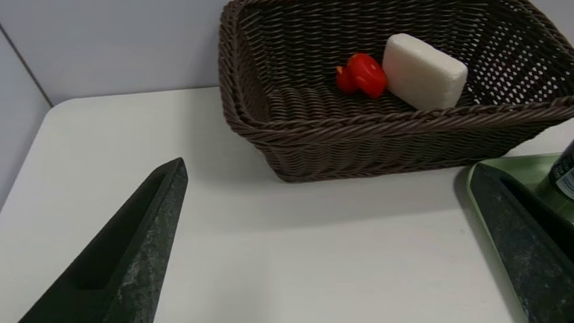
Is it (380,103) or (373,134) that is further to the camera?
(380,103)

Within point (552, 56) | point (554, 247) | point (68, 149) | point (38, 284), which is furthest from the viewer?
point (68, 149)

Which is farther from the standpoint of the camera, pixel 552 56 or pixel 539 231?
pixel 552 56

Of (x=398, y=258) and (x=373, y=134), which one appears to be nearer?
(x=373, y=134)

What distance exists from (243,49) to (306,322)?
0.819ft

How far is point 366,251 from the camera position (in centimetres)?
31.2

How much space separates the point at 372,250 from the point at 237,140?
18.0 centimetres

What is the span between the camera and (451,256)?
30.6 centimetres

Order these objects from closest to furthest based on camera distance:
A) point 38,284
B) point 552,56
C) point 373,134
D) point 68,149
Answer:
point 373,134, point 38,284, point 552,56, point 68,149

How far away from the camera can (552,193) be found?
1.028ft

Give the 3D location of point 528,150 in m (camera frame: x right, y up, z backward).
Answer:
(0.241, 0.011, -0.377)

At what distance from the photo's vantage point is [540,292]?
0.273ft

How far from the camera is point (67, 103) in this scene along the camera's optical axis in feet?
1.497

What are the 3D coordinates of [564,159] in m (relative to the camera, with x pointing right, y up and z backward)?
(0.225, 0.002, -0.305)

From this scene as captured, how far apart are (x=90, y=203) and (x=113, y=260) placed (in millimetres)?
316

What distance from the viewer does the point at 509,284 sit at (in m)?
0.288

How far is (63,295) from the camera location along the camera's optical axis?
0.229 feet

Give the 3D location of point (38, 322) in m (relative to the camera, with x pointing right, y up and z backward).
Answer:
(-0.042, -0.028, -0.064)

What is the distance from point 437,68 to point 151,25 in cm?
29.3

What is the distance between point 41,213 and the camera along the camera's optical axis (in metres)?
0.351

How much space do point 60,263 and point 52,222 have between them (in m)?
0.047

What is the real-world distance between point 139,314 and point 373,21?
39.1 centimetres

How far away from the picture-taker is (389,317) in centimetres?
27.5
